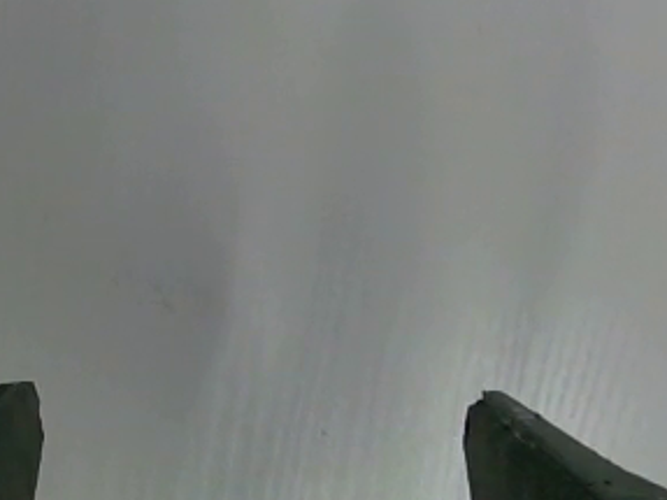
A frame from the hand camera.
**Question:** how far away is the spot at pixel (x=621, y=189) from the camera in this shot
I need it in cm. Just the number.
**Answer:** 23.1

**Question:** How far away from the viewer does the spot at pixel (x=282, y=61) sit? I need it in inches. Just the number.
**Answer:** 8.3

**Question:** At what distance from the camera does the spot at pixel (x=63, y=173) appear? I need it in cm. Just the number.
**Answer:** 20.1

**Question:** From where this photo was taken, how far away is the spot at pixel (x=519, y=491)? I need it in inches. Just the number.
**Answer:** 4.8

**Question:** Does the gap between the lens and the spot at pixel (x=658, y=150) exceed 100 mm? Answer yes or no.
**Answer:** Yes.

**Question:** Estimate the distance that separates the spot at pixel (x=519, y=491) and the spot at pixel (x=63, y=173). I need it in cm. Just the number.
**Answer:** 12.7

